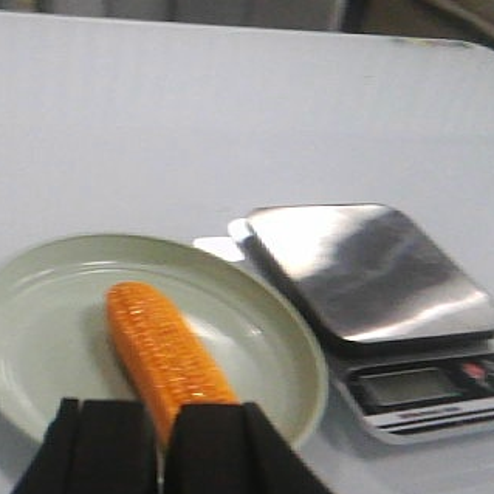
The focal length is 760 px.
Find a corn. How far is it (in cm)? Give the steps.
Pixel: (163, 347)
Opposite edges: (126, 374), (199, 338)
Size in the image = √((199 − 126)² + (374 − 338)²) = 81 px
True size ≈ 4.3 cm
Distance from the camera = focal length × true size / size in the image = 760 × 4.3 / 81 = 40.3 cm
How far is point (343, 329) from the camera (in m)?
0.45
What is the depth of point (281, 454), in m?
0.10
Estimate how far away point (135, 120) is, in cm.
69.7
